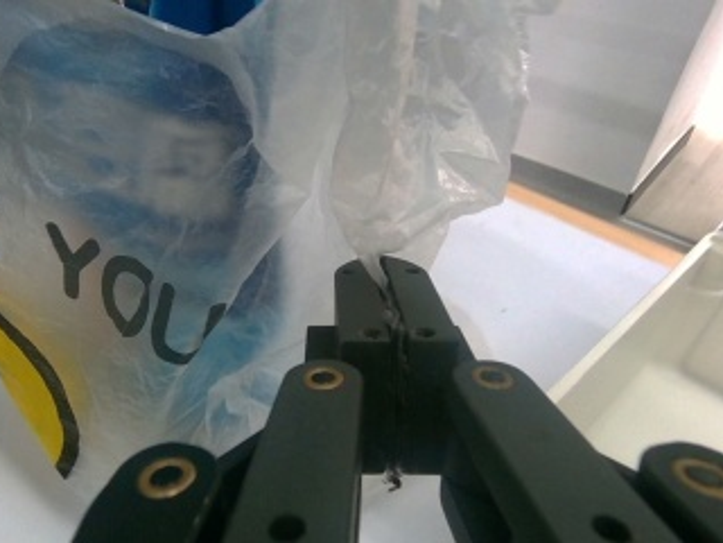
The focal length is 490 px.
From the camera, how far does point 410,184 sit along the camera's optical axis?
133 millimetres

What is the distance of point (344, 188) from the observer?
0.400 feet

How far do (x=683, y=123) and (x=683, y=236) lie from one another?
0.48 m

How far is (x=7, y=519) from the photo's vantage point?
0.21m

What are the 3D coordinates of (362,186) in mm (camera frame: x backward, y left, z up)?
(-122, 0, 21)

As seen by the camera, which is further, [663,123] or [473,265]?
[663,123]

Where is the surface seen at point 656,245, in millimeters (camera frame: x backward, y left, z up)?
(-424, -247, 22)

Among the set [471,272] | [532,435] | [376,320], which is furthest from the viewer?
[471,272]

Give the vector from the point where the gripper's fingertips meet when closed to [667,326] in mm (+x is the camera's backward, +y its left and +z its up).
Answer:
(-164, -164, -24)

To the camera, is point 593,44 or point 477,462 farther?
point 593,44

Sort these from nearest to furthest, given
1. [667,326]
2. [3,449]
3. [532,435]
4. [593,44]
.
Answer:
1. [532,435]
2. [3,449]
3. [667,326]
4. [593,44]

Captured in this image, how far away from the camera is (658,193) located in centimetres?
175.6

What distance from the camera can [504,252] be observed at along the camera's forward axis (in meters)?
0.38

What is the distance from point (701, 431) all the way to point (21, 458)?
0.34m

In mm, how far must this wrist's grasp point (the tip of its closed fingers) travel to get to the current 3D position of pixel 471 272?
257

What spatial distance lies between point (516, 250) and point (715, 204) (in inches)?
67.91

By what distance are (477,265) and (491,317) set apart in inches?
2.08

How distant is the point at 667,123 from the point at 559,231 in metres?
1.45

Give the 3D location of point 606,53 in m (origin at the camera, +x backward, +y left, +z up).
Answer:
(-1.462, -0.713, 0.637)

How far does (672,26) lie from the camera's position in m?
1.34

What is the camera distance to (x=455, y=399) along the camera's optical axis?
0.07 metres

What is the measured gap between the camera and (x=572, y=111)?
5.255 feet

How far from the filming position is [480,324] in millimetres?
318

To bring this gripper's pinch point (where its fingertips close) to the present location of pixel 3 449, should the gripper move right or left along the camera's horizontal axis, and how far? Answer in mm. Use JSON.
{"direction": "left", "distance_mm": 179}

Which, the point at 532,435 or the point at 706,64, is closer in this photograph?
the point at 532,435

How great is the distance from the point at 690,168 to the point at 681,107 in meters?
0.41

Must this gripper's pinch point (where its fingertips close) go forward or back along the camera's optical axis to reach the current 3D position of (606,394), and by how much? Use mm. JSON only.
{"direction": "forward", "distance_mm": 136}
